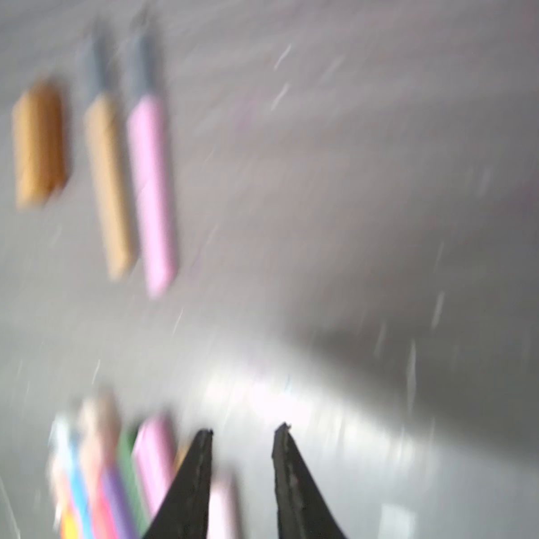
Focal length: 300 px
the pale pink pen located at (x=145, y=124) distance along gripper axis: 10.3 cm.
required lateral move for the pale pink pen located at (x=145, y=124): Left.
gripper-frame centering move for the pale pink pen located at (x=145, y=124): Left: 4.8 cm and up: 8.1 cm.
